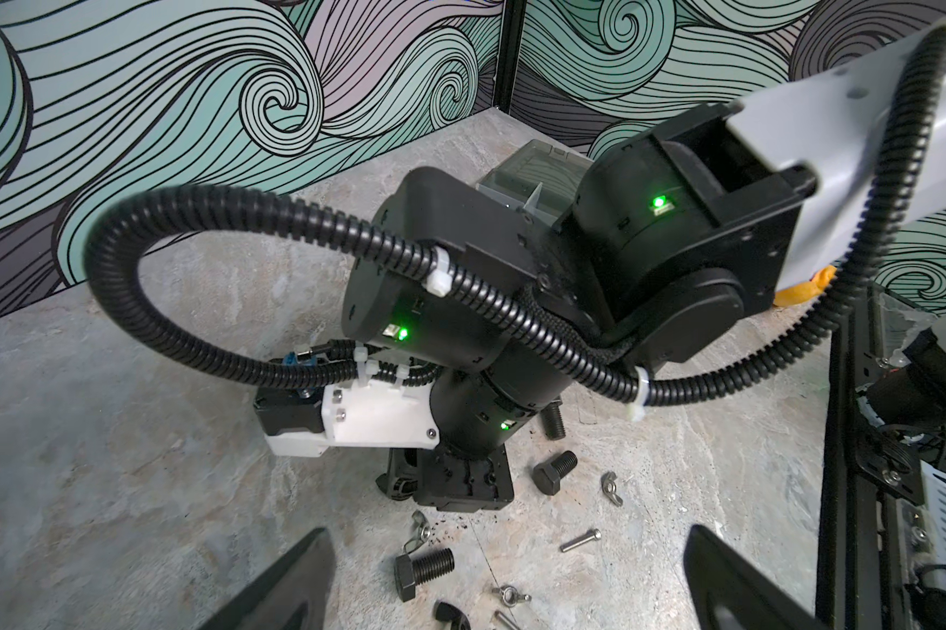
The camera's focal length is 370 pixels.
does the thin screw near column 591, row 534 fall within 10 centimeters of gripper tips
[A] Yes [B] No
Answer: B
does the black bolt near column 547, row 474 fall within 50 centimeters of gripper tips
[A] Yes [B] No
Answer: A
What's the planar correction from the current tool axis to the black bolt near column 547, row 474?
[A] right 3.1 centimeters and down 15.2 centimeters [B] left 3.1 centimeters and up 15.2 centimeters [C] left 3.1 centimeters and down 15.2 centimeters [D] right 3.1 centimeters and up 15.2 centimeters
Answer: A
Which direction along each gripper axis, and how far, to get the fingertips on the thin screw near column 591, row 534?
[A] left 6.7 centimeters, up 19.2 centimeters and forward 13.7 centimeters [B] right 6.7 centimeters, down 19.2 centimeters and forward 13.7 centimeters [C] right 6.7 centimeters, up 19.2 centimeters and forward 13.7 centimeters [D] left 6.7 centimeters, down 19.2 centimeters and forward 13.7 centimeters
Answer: B
